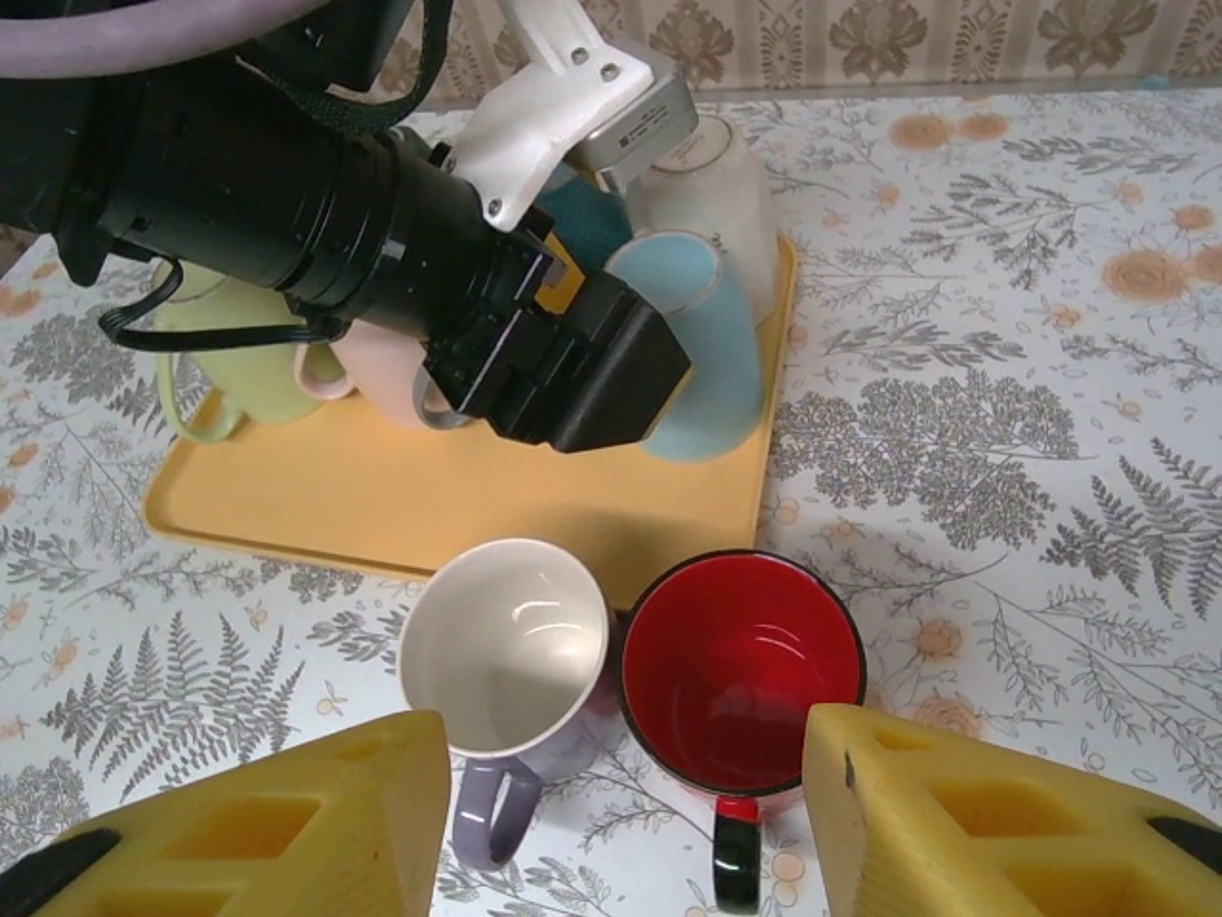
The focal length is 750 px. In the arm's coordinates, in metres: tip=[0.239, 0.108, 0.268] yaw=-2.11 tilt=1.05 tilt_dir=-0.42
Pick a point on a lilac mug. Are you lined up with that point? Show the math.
Lilac mug: at (506, 639)
Where the gripper would land if lowered straight down: (740, 872)
Offset right in the image ~ -0.102 m
Offset up in the image ~ 0.104 m
Image right, in the arm's axes = (cos(yaw), sin(yaw)) = (cos(-2.11), sin(-2.11)) = (-0.513, -0.858)
Image up, in the arm's axes = (-sin(yaw), cos(yaw)) = (0.858, -0.513)
Move = offset right * image right + offset up * image up = -0.102 * (-0.513, -0.858) + 0.104 * (0.858, -0.513) = (0.142, 0.034) m
New position = tip + move = (0.239, 0.108) + (0.142, 0.034) = (0.381, 0.142) m
Length of the move = sqrt(0.142**2 + 0.034**2) = 0.146 m
Lined up (within 0.02 m)? 0.146 >= 0.02, so no
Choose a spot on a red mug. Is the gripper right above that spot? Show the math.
Red mug: at (739, 640)
Where the gripper would land if lowered straight down: (740, 872)
Offset right in the image ~ 0.005 m
Offset up in the image ~ 0.099 m
Image right, in the arm's axes = (cos(yaw), sin(yaw)) = (cos(-2.11), sin(-2.11)) = (-0.513, -0.858)
Image up, in the arm's axes = (-sin(yaw), cos(yaw)) = (0.858, -0.513)
Move = offset right * image right + offset up * image up = 0.005 * (-0.513, -0.858) + 0.099 * (0.858, -0.513) = (0.082, -0.055) m
New position = tip + move = (0.239, 0.108) + (0.082, -0.055) = (0.321, 0.053) m
Length of the move = sqrt(0.082**2 + (-0.055)**2) = 0.099 m
Lined up (within 0.02 m)? 0.099 >= 0.02, so no
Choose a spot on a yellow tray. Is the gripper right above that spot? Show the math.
Yellow tray: at (337, 488)
Where the gripper would land if lowered straight down: (740, 872)
Offset right in the image ~ -0.227 m
Offset up in the image ~ 0.220 m
Image right, in the arm's axes = (cos(yaw), sin(yaw)) = (cos(-2.11), sin(-2.11)) = (-0.513, -0.858)
Image up, in the arm's axes = (-sin(yaw), cos(yaw)) = (0.858, -0.513)
Move = offset right * image right + offset up * image up = -0.227 * (-0.513, -0.858) + 0.220 * (0.858, -0.513) = (0.305, 0.082) m
New position = tip + move = (0.239, 0.108) + (0.305, 0.082) = (0.544, 0.190) m
Length of the move = sqrt(0.305**2 + 0.082**2) = 0.316 m
Lined up (within 0.02 m)? 0.316 >= 0.02, so no
